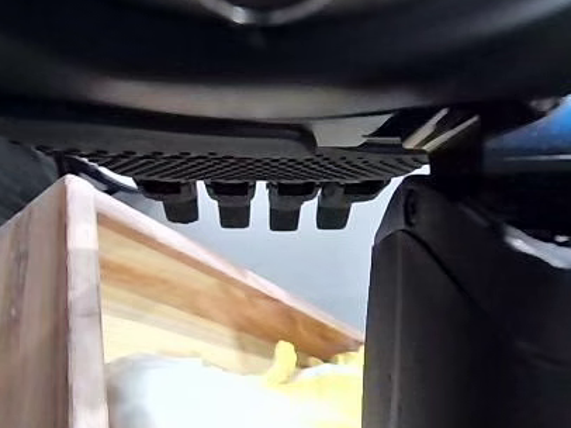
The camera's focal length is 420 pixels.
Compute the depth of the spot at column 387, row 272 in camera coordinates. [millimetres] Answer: approximately 79 millimetres
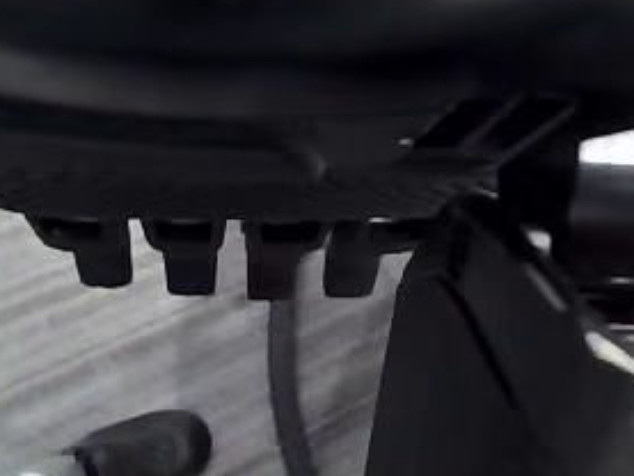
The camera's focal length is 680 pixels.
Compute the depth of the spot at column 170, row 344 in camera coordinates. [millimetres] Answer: approximately 585 millimetres
